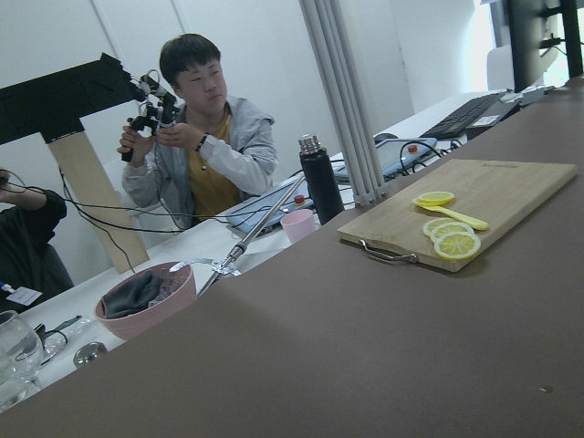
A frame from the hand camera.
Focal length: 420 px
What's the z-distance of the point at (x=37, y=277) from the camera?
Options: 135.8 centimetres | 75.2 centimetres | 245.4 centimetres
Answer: 135.8 centimetres
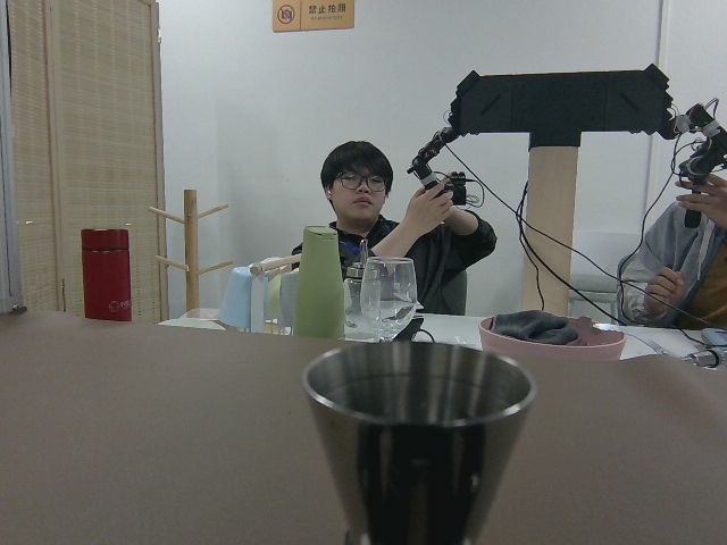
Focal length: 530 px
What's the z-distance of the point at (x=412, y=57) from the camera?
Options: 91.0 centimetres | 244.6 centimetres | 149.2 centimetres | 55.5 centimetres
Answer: 244.6 centimetres
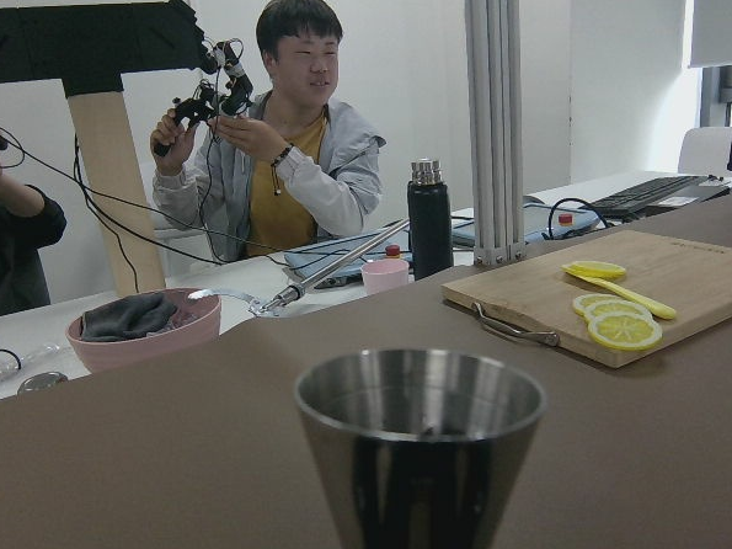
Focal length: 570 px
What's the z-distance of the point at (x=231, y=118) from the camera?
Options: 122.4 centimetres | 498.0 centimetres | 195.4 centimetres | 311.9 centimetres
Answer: 122.4 centimetres
